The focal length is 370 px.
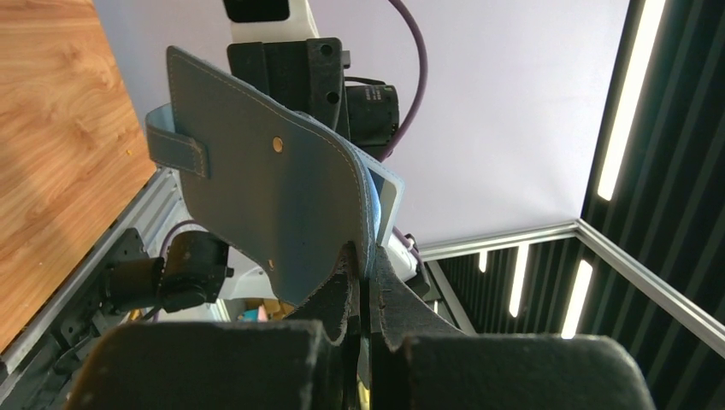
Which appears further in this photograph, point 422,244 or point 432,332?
point 422,244

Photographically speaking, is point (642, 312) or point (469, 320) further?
point (469, 320)

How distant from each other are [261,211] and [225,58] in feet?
1.80

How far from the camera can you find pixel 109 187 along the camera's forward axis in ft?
1.64

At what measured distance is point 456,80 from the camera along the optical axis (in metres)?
0.72

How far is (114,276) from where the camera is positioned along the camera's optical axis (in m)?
0.45

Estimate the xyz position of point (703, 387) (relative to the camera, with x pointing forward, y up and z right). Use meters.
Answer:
(2.064, -1.007, 1.880)

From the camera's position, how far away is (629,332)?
94.98 inches

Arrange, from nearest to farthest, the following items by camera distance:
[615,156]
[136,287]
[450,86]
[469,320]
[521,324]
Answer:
[136,287]
[450,86]
[615,156]
[521,324]
[469,320]

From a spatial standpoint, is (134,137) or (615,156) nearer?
(134,137)

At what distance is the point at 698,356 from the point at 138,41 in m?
2.90

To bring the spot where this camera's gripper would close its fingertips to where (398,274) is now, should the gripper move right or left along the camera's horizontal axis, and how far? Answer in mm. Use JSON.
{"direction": "right", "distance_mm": 41}

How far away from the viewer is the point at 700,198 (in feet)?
5.74

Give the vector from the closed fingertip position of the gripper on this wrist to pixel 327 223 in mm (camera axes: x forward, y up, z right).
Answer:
(1, 11, -16)

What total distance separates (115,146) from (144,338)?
0.61 m

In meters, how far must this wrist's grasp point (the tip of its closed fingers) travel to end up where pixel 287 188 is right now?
0.05

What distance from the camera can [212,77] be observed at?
167 mm

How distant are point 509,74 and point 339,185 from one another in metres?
0.71

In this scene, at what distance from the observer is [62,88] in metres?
0.43

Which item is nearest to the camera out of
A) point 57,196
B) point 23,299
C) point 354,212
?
point 354,212

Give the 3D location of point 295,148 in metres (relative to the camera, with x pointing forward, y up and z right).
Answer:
(0.151, 0.025, -0.030)

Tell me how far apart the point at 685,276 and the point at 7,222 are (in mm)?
2607

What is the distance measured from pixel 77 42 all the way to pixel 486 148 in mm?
719

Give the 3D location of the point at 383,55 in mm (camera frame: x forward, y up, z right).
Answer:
(668, 277, 26)

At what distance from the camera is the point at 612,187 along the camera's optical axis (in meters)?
2.27

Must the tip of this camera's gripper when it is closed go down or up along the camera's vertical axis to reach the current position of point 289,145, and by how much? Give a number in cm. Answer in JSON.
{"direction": "up", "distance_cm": 4.4}

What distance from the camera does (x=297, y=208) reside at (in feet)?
0.54
